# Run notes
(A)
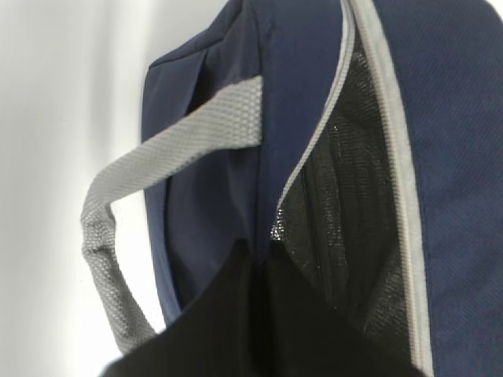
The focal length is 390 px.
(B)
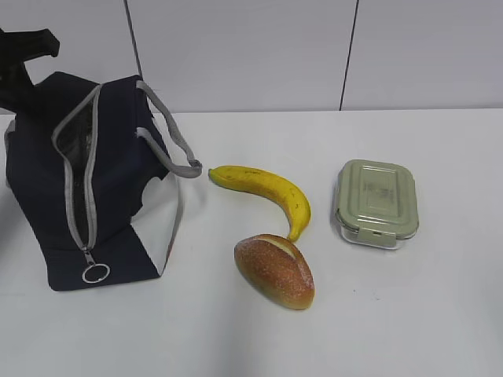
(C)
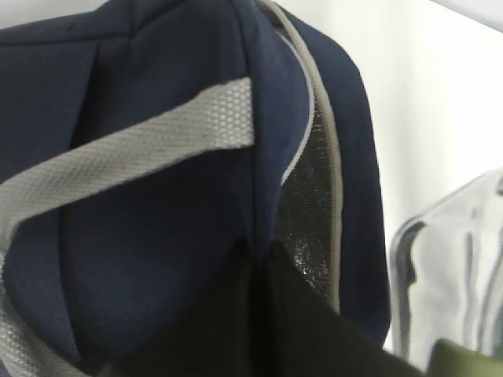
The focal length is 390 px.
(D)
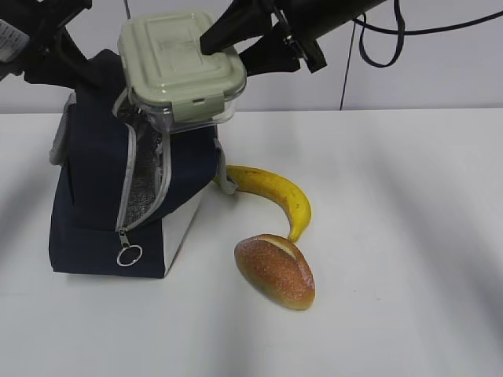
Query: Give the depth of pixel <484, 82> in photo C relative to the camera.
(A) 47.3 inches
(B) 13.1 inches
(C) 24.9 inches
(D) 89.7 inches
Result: (C) 24.9 inches
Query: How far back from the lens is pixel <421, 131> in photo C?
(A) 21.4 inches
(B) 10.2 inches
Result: (A) 21.4 inches
